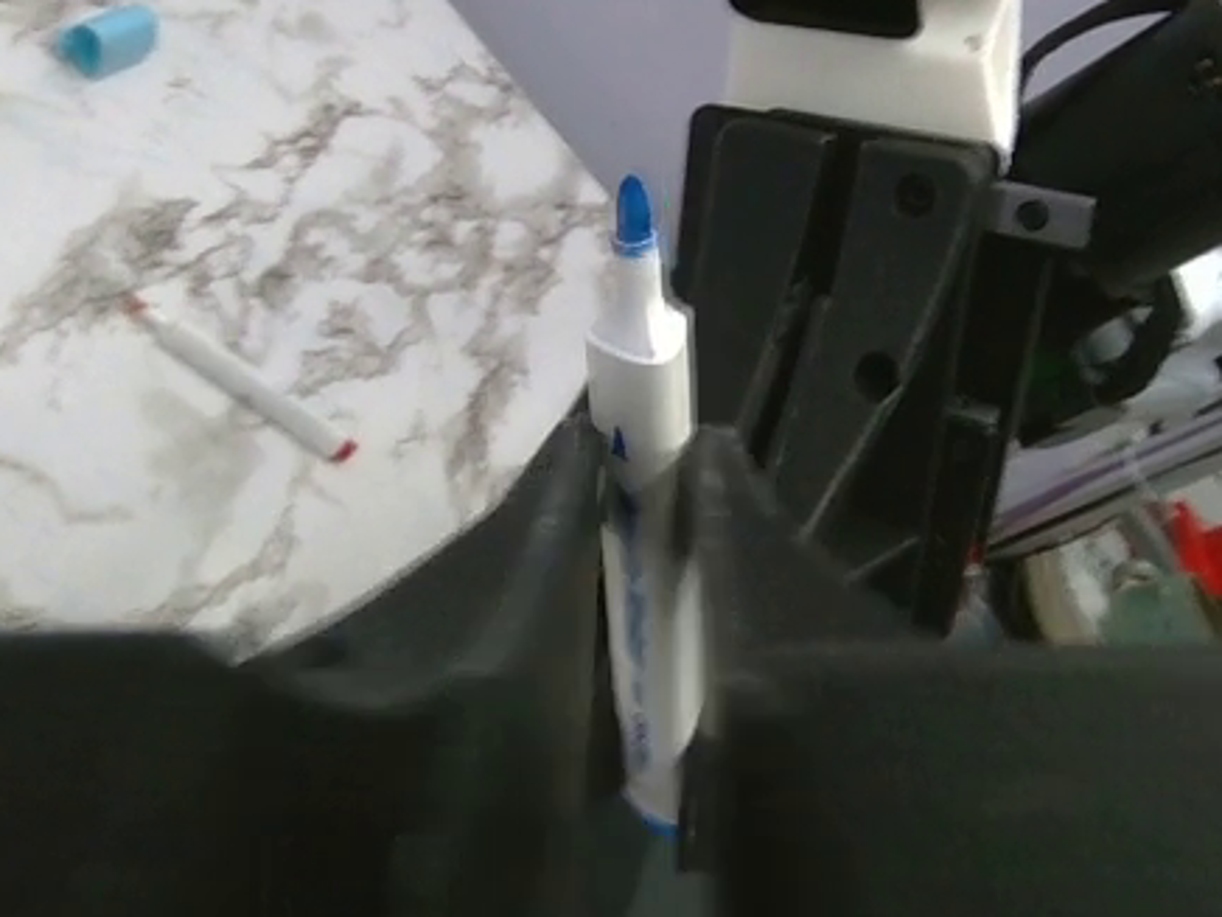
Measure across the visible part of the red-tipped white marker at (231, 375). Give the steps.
Real span ≈ 11.4 cm
Edges: (120, 300), (350, 455)
Span in the image = √((350 − 120)² + (455 − 300)²) = 277 px
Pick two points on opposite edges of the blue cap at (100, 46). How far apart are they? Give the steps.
Real span ≈ 4.1 cm
Edges: (68, 61), (154, 22)
Span in the image = √((154 − 68)² + (61 − 22)²) = 94 px
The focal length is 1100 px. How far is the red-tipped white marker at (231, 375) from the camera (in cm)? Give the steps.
Depth = focal length × real span / span in the image = 1100 × 11.4 / 277 = 45.3 cm
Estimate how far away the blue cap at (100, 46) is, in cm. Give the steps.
Depth = focal length × real span / span in the image = 1100 × 4.1 / 94 = 48.0 cm
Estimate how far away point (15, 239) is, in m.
0.42
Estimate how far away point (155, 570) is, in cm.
39.8
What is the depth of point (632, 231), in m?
0.12
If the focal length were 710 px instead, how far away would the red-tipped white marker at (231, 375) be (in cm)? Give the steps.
Depth = focal length × real span / span in the image = 710 × 11.4 / 277 = 29.2 cm
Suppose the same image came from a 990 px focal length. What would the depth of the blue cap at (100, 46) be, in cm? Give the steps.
Depth = focal length × real span / span in the image = 990 × 4.1 / 94 = 43.2 cm
